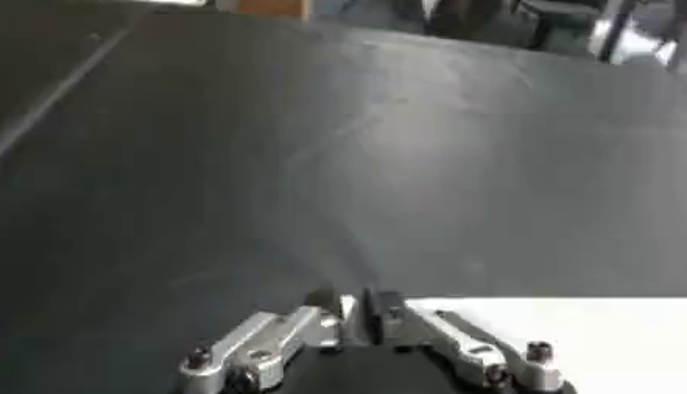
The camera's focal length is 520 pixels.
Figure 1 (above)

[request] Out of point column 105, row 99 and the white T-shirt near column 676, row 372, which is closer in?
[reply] Looks like the white T-shirt near column 676, row 372.
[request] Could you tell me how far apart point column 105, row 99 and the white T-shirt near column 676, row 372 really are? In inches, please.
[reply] Best guess: 14.3 in.
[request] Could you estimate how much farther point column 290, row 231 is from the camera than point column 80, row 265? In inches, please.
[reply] About 1.5 in further away.
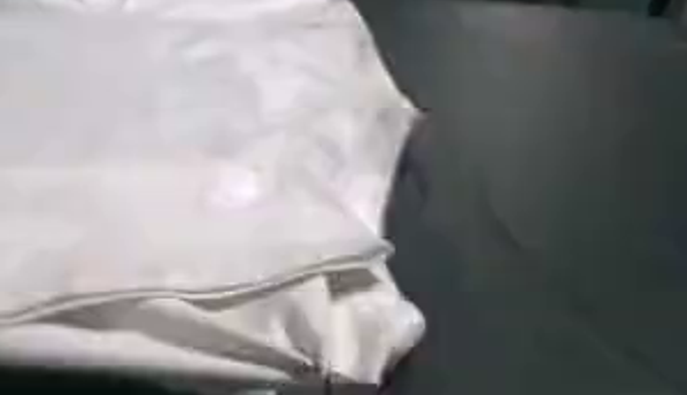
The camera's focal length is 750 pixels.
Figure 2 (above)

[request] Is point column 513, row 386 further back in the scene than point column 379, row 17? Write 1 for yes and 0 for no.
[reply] 0
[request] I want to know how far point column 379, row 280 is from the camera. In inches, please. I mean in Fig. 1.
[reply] The depth is 9.9 in.
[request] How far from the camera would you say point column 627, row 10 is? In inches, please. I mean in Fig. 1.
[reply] I'd say 89.0 in.
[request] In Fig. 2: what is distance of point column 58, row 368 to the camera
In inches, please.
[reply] It's 9.0 in away.
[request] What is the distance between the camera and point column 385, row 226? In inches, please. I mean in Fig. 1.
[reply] Estimated at 11.2 in.
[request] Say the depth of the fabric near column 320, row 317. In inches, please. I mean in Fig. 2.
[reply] Roughly 9.1 in from the viewpoint.
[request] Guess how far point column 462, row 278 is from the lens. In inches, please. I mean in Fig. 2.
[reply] Estimated at 11.6 in.
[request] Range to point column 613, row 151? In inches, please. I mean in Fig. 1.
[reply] It's 15.3 in away.
